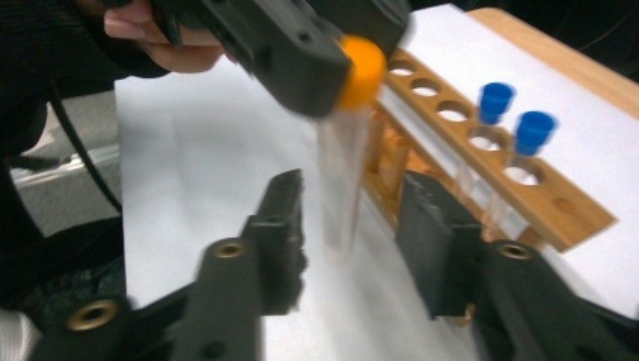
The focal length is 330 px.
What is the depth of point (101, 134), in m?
1.32
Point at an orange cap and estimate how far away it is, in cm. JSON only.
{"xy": [366, 71], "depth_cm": 8.3}
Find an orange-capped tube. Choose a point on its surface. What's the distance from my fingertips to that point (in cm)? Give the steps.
Where the fingertips would meet: at (344, 199), depth: about 11.2 cm
Orange-capped tube: at (342, 128), depth: about 10.0 cm
Forward = object depth - fingertip depth = 10.0 - 11.2 = -1.2 cm
Right of the fingertips: about -0.2 cm
Down from the fingertips: about -2.2 cm
Total distance = sqrt(forward^2 + right^2 + down^2) = sqrt((-1.2)^2 + (-0.2)^2 + (-2.2)^2) = 2.5 cm
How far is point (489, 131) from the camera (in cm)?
19.3
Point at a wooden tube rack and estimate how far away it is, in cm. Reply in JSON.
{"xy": [564, 215], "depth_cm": 16.7}
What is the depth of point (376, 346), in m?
0.21
